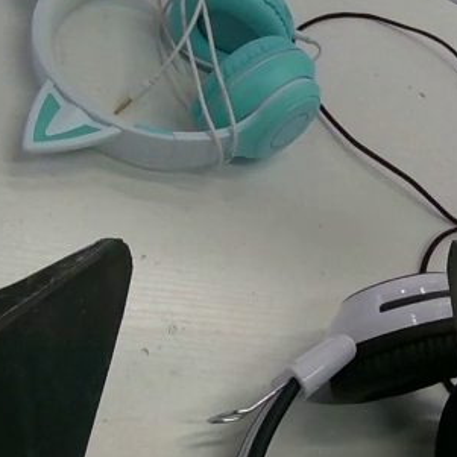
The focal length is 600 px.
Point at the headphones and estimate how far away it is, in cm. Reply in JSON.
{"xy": [230, 22], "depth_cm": 41.9}
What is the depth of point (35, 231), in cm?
31.3
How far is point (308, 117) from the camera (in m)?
0.403
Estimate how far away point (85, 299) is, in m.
0.125
